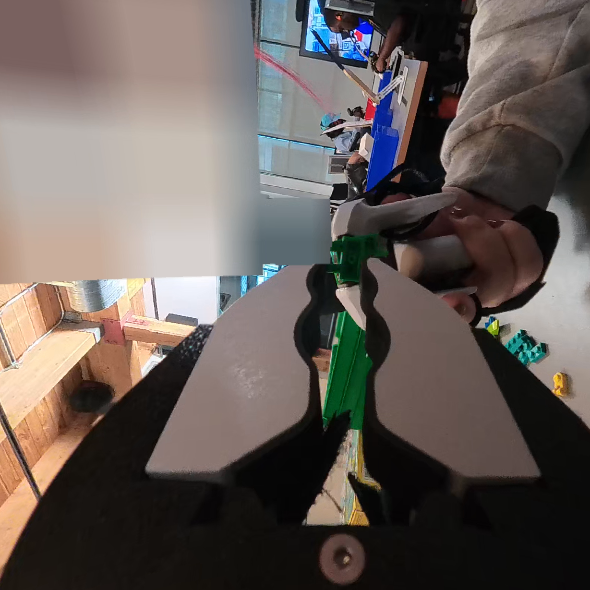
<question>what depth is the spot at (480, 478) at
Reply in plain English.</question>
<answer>About 0.060 m.</answer>
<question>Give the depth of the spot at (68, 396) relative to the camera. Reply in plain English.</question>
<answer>That's 4.481 m.</answer>
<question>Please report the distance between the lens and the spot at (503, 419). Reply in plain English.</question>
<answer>Looks like 0.068 m.</answer>
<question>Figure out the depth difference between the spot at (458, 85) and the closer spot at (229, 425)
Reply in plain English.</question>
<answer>2.807 m.</answer>
